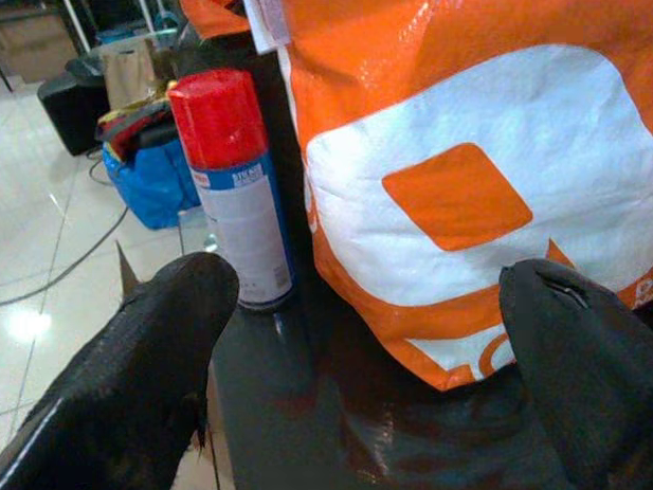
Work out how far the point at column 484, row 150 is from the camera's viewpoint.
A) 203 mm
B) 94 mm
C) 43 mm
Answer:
A
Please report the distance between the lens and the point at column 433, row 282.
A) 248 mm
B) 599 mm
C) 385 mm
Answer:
A
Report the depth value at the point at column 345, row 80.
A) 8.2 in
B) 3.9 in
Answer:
A
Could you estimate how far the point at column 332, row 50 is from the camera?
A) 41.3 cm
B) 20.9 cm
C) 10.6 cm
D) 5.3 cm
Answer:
B
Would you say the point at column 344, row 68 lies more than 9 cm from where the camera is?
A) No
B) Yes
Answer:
B
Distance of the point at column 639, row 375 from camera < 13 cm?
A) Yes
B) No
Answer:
A
